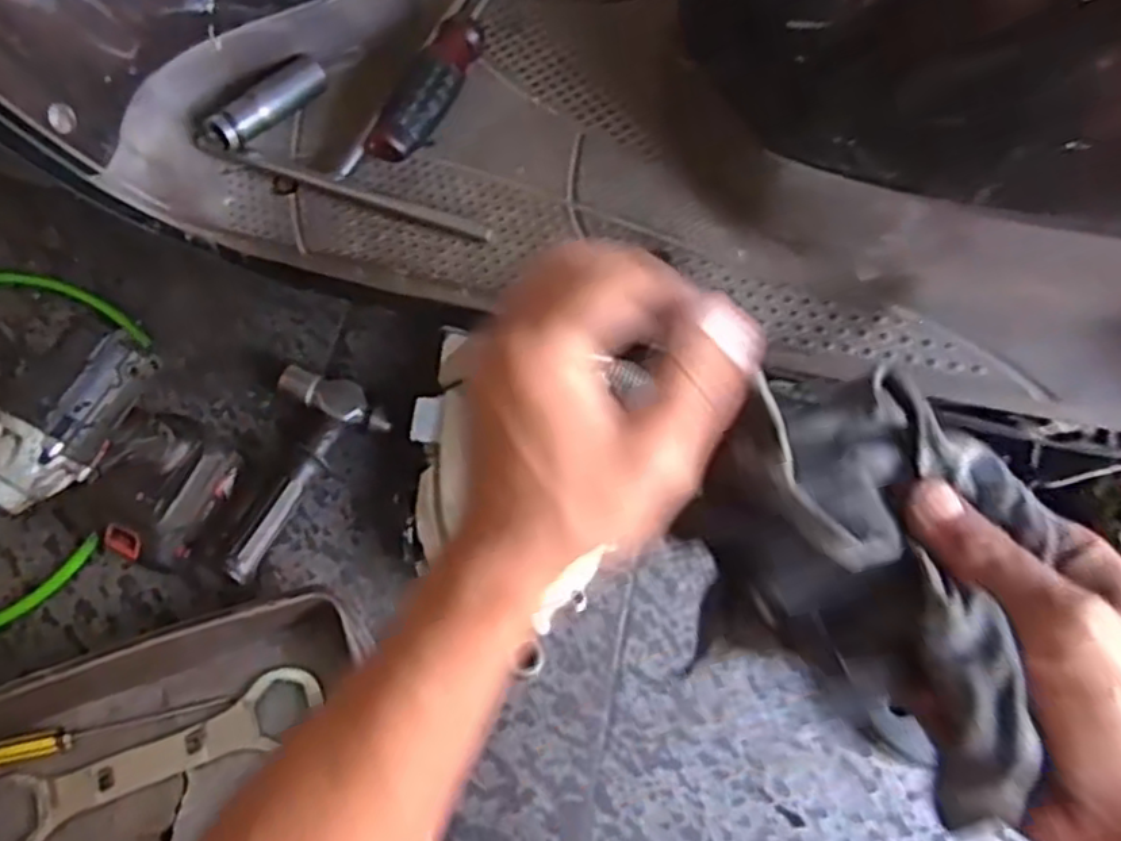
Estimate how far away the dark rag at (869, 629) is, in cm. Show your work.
Edge pixels: (949, 428), (949, 832)
Actual size ≈ 14.1 cm
Apparent size = 832 - 428 = 404 px
Focal length ≈ 850 px
Depth = focal length × actual size / apparent size = 850 × 14.1 / 404 = 29.7 cm
